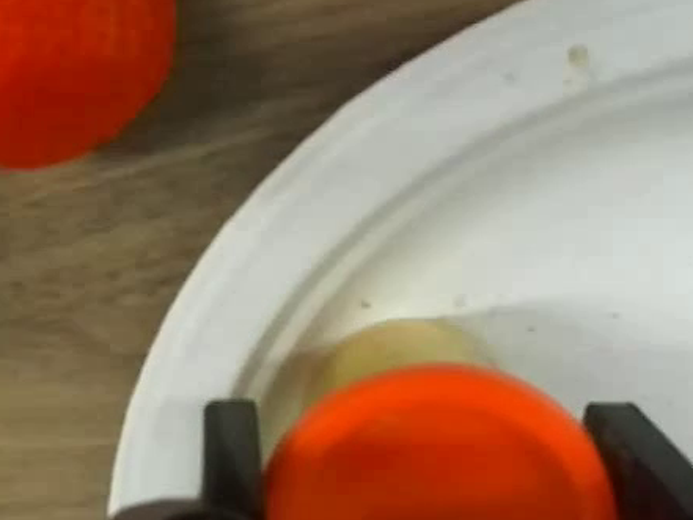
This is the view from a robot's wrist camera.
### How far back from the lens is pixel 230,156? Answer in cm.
19.4

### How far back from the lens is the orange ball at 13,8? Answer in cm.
14.0

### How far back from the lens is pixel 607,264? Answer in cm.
20.1

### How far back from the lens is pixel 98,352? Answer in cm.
20.5

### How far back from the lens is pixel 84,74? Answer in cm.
14.8

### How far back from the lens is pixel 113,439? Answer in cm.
21.2

